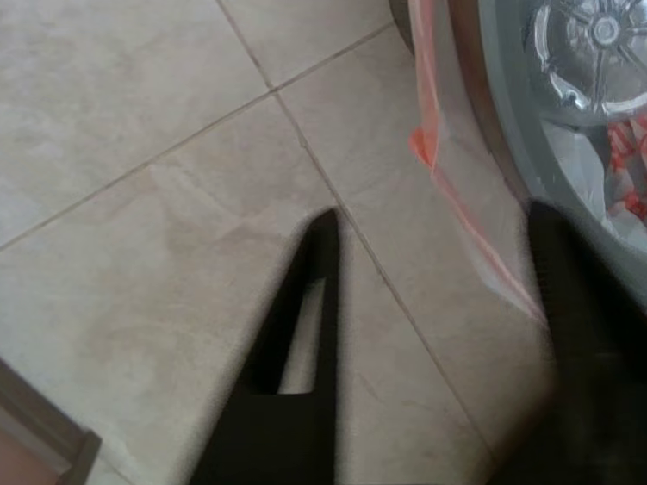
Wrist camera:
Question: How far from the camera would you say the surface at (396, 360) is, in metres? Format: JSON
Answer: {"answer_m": 0.498}

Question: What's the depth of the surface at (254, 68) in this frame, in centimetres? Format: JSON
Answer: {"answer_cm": 38.9}

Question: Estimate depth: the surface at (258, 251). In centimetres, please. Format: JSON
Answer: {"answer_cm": 44.7}

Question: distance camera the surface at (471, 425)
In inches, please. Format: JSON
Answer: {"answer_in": 21.5}

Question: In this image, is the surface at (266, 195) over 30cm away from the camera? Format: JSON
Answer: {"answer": true}

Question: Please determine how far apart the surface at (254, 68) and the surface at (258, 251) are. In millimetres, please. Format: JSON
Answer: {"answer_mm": 138}

